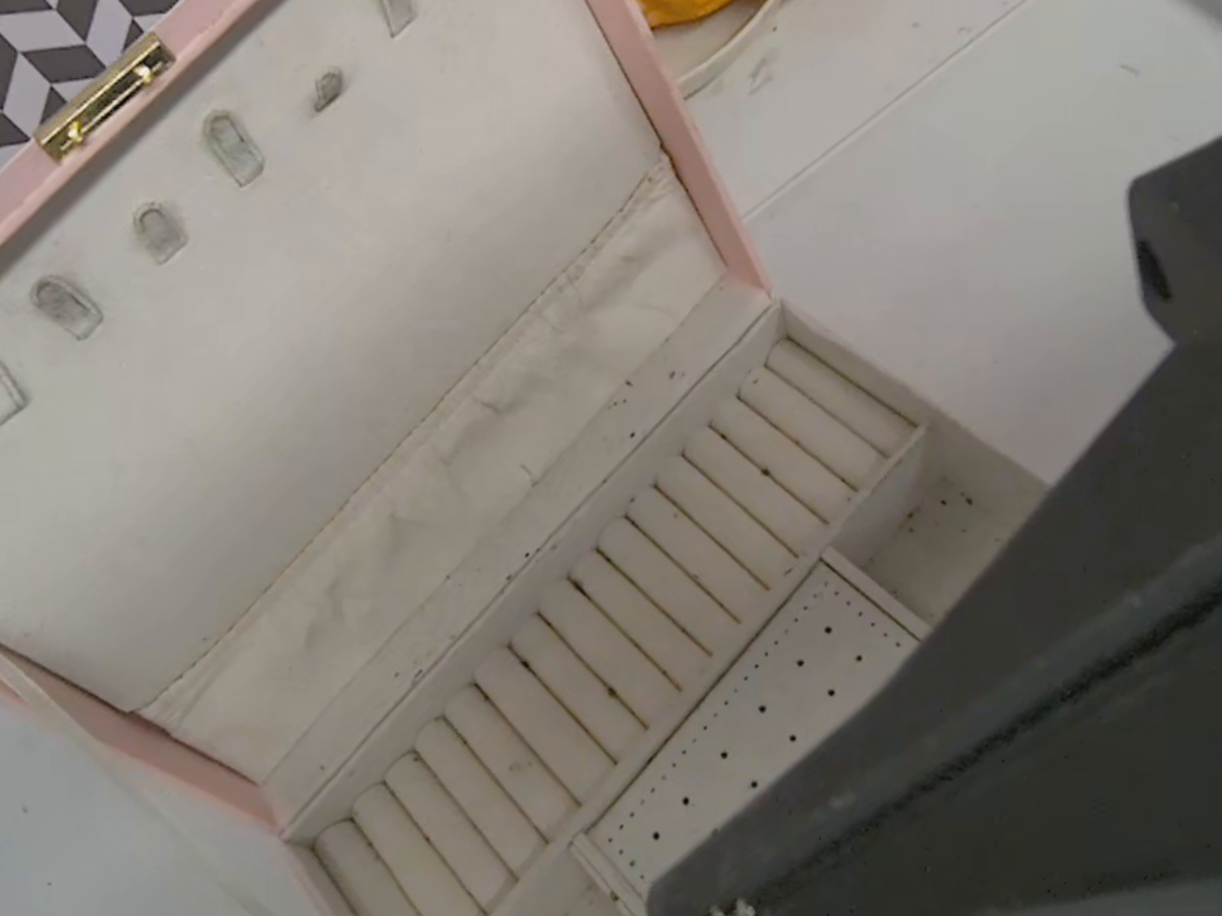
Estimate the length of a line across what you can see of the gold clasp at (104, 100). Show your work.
True size ~ 3.4 cm
Endpoints: (47, 153), (165, 46)
Apparent size = sqrt((165 - 47)**2 + (153 - 46)**2) = 159 px
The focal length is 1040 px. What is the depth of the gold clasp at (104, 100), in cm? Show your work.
Distance from the camera = focal length * true size / apparent size = 1040 * 3.4 / 159 = 22.2 cm
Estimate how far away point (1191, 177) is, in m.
0.10
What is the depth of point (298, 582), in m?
0.34
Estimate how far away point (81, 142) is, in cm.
23.0
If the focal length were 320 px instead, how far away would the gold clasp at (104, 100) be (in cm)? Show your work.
Distance from the camera = focal length * true size / apparent size = 320 * 3.4 / 159 = 6.8 cm
